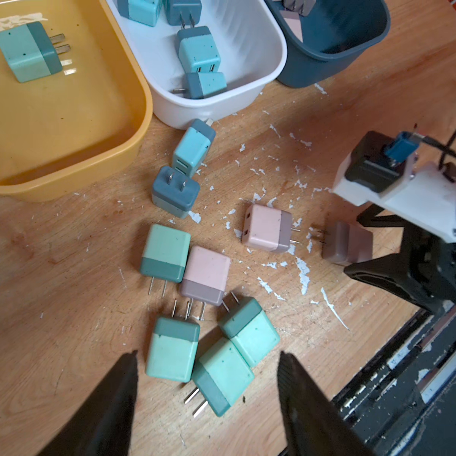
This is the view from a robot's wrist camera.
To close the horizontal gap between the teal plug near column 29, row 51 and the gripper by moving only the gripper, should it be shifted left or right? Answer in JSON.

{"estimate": "left"}

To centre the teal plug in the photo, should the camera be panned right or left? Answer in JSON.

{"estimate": "left"}

